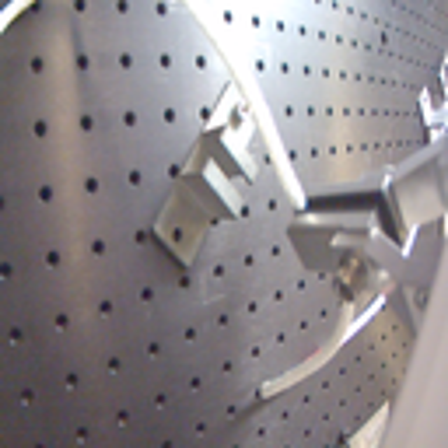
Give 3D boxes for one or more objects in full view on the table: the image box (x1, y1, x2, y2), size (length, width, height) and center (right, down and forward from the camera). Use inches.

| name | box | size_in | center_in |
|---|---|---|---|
| silver metal bracket | [154, 84, 259, 266] | [3.4, 1.2, 1.1] | [-0.1, -0.9, 8.3] |

